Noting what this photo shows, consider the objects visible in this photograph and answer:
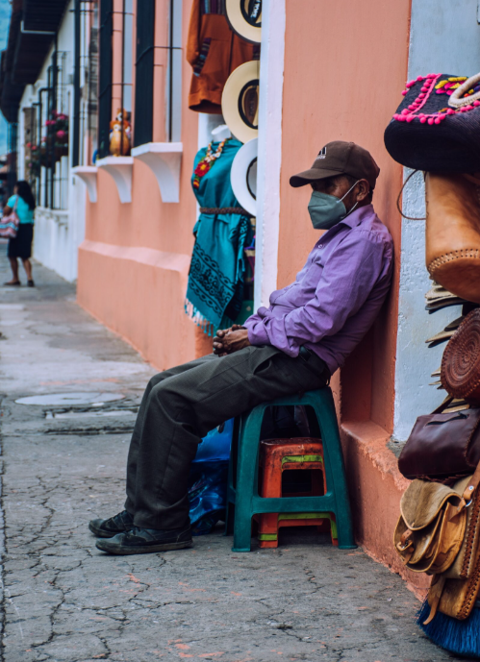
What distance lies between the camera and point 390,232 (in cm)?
331

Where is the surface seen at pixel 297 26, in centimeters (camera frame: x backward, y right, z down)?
(-443, 29, -152)

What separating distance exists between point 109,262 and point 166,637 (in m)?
7.76

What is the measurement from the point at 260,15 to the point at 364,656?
12.5 feet

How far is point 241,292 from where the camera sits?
513 centimetres

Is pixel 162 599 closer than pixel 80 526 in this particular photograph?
Yes

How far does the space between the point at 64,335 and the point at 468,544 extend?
7.50m

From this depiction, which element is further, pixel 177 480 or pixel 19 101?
pixel 19 101

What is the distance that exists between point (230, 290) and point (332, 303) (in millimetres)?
1990

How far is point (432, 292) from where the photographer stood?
267cm

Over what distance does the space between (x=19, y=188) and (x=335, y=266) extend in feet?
40.7

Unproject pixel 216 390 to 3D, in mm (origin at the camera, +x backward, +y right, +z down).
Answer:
(-3254, -84, 218)

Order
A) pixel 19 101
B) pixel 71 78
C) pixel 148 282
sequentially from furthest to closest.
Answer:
pixel 19 101 > pixel 71 78 > pixel 148 282

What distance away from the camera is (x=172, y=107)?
711 centimetres

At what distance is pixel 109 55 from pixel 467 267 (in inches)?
314

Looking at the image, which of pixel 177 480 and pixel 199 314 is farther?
pixel 199 314

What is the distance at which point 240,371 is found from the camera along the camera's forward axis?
326 cm

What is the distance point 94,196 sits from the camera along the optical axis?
11602 mm

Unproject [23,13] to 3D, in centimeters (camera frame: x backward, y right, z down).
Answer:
(-1733, -422, -618)

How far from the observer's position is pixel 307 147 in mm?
4289

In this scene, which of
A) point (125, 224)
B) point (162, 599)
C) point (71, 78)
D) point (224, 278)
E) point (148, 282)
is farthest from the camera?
point (71, 78)

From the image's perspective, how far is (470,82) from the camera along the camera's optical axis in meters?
2.36

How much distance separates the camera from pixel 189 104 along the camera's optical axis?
19.2ft
